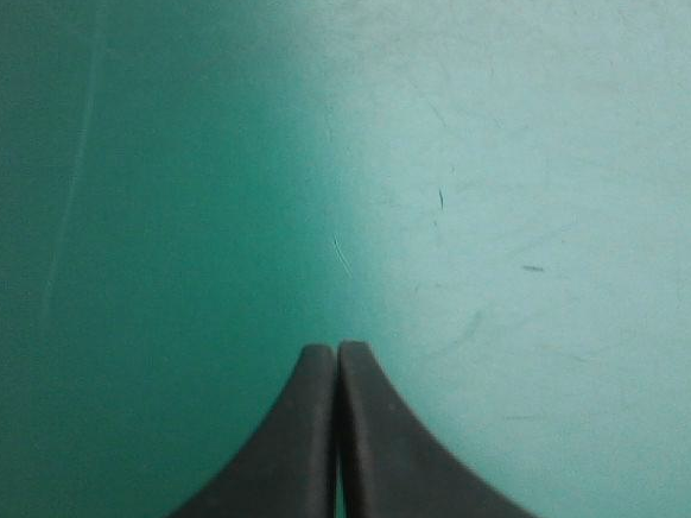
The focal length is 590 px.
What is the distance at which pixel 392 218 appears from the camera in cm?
27.5

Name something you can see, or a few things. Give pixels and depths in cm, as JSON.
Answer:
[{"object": "bare teal-green cover", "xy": [488, 214], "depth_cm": 27.2}]

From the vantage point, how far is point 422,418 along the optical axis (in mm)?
253

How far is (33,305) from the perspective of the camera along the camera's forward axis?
278 millimetres

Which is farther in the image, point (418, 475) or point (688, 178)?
point (688, 178)

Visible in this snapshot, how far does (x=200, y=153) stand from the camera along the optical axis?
0.291m

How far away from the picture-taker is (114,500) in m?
0.254

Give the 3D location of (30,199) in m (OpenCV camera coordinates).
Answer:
(-0.158, -0.030, 0.292)

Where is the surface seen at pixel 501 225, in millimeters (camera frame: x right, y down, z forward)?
(71, -16, 270)

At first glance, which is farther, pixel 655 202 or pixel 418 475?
pixel 655 202

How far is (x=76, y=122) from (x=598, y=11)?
27.0cm

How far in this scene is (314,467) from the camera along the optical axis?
0.076 meters

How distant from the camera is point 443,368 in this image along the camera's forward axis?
0.257 meters

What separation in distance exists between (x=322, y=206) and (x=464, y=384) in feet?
0.337

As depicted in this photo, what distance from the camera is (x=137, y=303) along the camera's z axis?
0.275 m

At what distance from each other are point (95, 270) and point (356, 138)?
14.1cm

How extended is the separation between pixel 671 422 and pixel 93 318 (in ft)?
0.830

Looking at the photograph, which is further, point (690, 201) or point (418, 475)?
point (690, 201)
